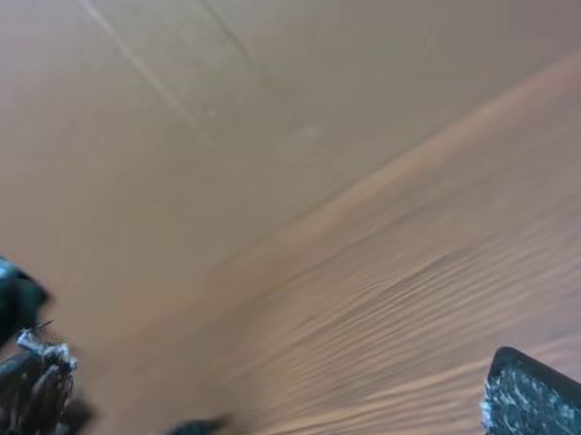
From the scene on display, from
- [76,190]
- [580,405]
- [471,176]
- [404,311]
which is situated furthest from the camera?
[76,190]

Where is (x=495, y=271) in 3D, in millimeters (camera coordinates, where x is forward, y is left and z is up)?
(333, -159, -42)

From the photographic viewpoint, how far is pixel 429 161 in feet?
1.75

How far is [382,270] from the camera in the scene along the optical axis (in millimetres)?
435

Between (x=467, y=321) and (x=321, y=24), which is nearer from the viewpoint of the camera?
(x=467, y=321)

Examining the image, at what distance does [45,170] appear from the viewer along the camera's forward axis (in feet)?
2.44

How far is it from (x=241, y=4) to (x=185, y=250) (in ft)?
1.43

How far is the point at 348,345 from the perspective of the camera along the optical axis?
1.269 feet

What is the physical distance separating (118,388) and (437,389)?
0.57 metres

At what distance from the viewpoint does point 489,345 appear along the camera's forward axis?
289 mm

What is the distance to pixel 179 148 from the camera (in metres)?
0.67

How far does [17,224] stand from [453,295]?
0.82 meters

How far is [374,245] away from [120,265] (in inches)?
22.22

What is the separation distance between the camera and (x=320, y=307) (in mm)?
461

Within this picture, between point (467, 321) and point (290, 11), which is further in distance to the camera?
point (290, 11)

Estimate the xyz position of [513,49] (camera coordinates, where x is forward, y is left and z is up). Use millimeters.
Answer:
(514, -270, 204)

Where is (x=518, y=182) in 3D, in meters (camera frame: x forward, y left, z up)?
(0.392, -0.209, 0.032)

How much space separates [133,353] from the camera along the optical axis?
2.490ft

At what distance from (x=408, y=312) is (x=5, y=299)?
312 millimetres

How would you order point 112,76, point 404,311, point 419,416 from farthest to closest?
1. point 112,76
2. point 404,311
3. point 419,416

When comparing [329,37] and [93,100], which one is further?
[93,100]

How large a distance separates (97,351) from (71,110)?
0.53 meters

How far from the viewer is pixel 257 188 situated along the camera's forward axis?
68.5 cm
